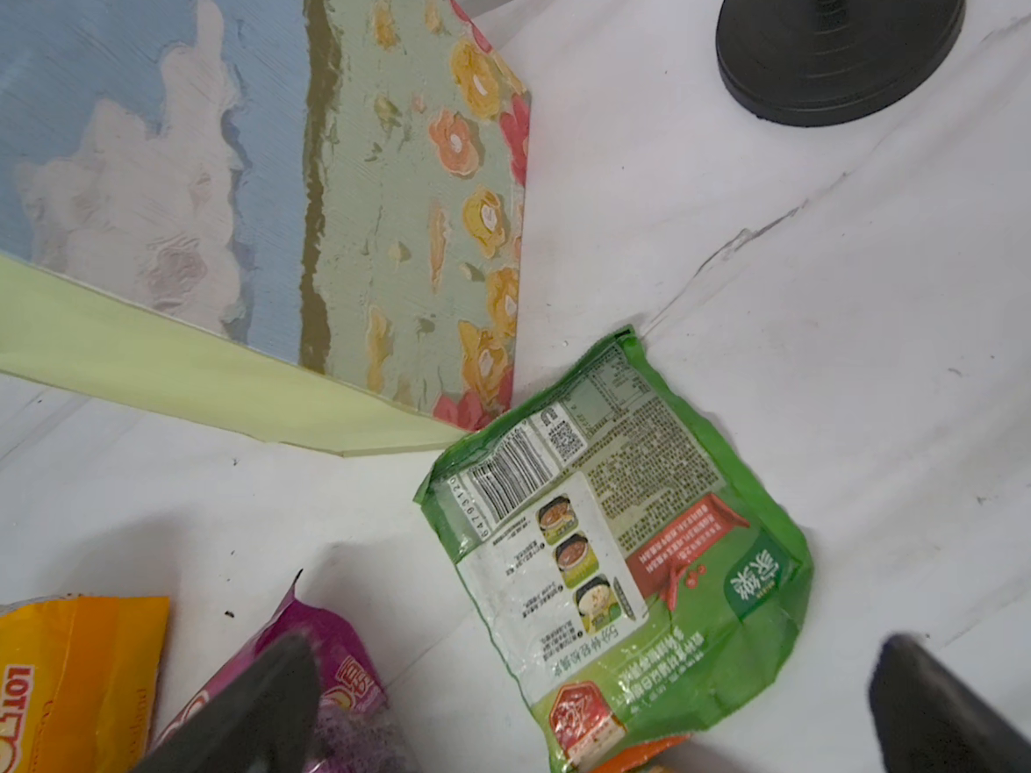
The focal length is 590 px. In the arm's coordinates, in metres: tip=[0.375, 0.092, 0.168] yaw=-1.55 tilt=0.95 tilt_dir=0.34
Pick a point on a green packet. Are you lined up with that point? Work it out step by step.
Green packet: at (625, 548)
Spot straight below the gripper: (738, 635)
Error right in the picture ≈ -0.040 m
Error up in the picture ≈ 0.029 m
Picture right, in the arm's axes = (cos(yaw), sin(yaw)) = (cos(-1.55), sin(-1.55)) = (0.021, -1.000)
Picture up, in the arm's axes = (-sin(yaw), cos(yaw)) = (1.000, 0.021)
Move = error right × picture right + error up × picture up = -0.040 × (0.021, -1.000) + 0.029 × (1.000, 0.021) = (0.028, 0.041) m
Goal = tip + move = (0.375, 0.092) + (0.028, 0.041) = (0.403, 0.133) m
Length of the move = √(0.028² + 0.041²) = 0.050 m
Lined up (within 0.02 m)? 0.050 ≥ 0.02, so no
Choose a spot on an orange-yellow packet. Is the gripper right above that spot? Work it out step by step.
Orange-yellow packet: at (17, 724)
Spot straight below the gripper: (738, 635)
Error right in the picture ≈ -0.327 m
Error up in the picture ≈ -0.037 m
Picture right, in the arm's axes = (cos(yaw), sin(yaw)) = (cos(-1.55), sin(-1.55)) = (0.021, -1.000)
Picture up, in the arm's axes = (-sin(yaw), cos(yaw)) = (1.000, 0.021)
Move = error right × picture right + error up × picture up = -0.327 × (0.021, -1.000) + (-0.037) × (1.000, 0.021) = (-0.044, 0.326) m
Goal = tip + move = (0.375, 0.092) + (-0.044, 0.326) = (0.331, 0.418) m
Length of the move = √((-0.044)² + 0.326²) = 0.329 m
Lined up (within 0.02 m)? 0.329 ≥ 0.02, so no
